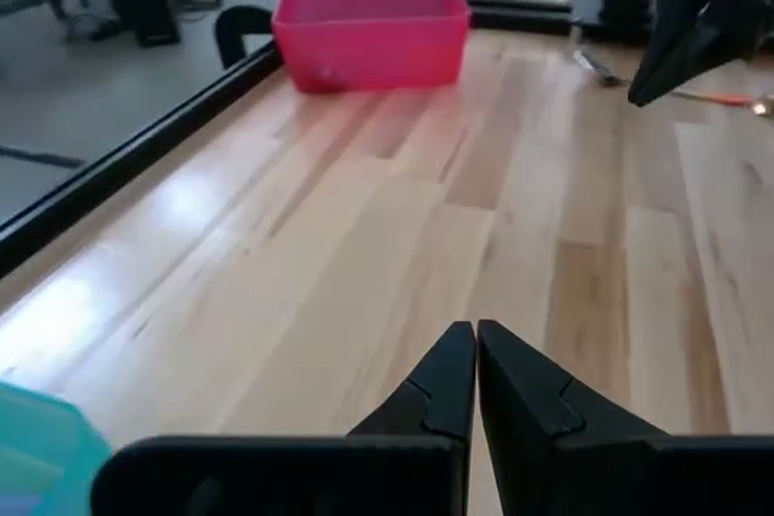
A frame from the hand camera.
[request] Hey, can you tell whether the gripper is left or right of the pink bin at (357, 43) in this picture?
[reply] right
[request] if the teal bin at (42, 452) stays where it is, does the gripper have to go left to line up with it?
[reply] Yes.
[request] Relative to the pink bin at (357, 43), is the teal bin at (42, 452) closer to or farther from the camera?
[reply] closer
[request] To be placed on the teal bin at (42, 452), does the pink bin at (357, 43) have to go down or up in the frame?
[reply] down
